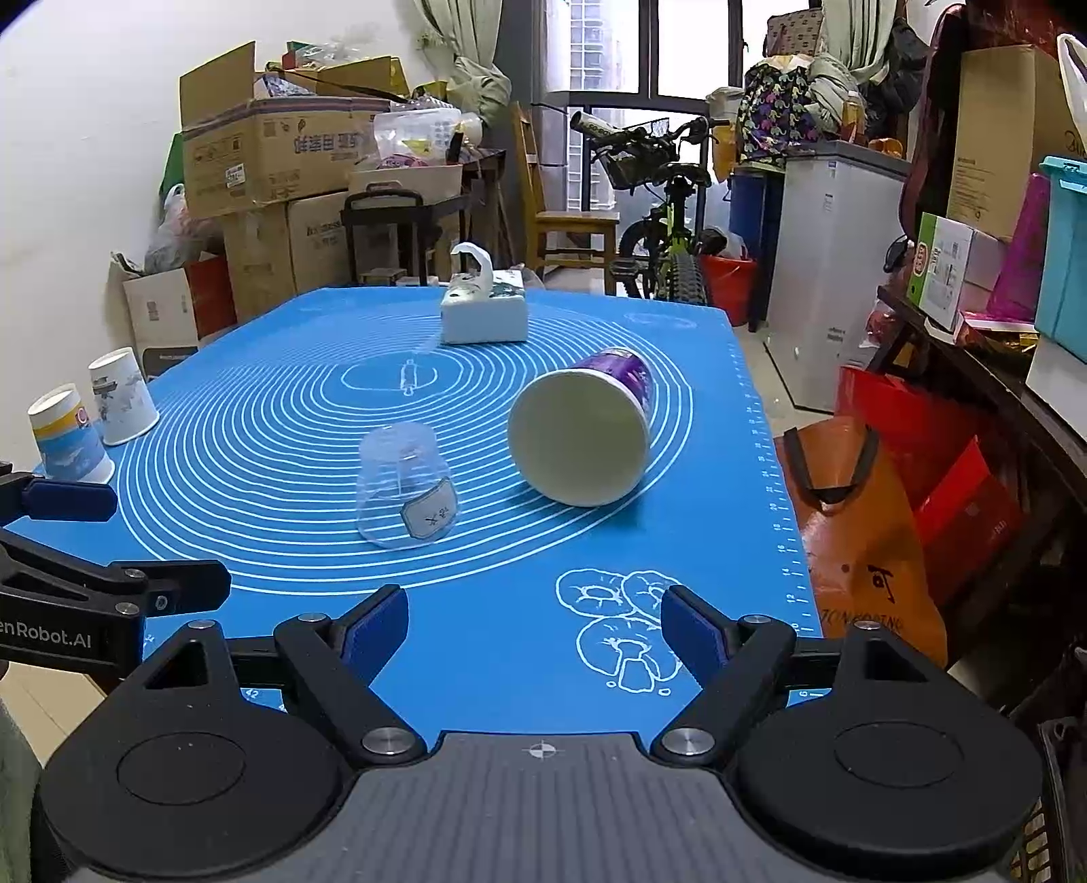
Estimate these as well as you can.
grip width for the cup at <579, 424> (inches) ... 3.1
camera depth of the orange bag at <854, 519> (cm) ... 58.5
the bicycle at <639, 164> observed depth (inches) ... 52.3
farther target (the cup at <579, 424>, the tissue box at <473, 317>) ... tissue box
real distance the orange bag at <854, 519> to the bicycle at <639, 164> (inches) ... 50.0
